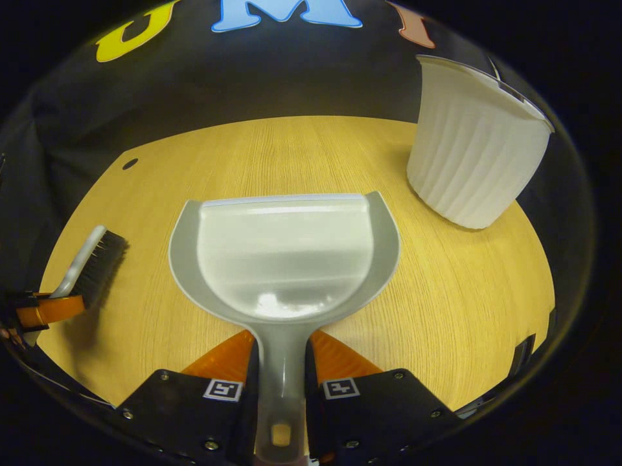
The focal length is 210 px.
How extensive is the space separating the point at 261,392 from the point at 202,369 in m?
0.034

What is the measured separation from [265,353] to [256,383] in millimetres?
29

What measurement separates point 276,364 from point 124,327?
201 mm

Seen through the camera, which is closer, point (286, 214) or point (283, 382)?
point (283, 382)

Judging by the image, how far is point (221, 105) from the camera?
39.3 centimetres

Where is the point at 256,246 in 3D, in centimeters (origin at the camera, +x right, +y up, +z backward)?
(-4.9, -1.4, -18.2)

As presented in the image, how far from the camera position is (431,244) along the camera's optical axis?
0.737 feet

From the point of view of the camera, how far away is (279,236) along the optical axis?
0.189 meters

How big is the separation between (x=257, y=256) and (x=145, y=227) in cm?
18.9

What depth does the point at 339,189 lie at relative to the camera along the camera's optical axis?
0.274 metres

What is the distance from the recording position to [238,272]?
0.168m

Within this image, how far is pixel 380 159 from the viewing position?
0.326 meters

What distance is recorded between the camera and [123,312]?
15.0 cm

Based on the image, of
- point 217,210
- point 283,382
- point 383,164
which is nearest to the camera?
point 283,382

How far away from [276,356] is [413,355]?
0.140 metres

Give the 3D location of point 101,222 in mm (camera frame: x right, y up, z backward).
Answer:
(-366, 26, -224)

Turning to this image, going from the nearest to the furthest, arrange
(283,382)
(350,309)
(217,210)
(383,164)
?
(283,382) → (350,309) → (217,210) → (383,164)

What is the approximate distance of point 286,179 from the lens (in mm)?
282

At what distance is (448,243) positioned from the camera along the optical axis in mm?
227

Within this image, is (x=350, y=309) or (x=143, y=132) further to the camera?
(x=143, y=132)

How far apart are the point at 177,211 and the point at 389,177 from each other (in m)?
0.318

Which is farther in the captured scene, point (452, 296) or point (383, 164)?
point (383, 164)

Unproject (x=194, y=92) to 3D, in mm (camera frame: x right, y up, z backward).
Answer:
(-277, 418, -350)
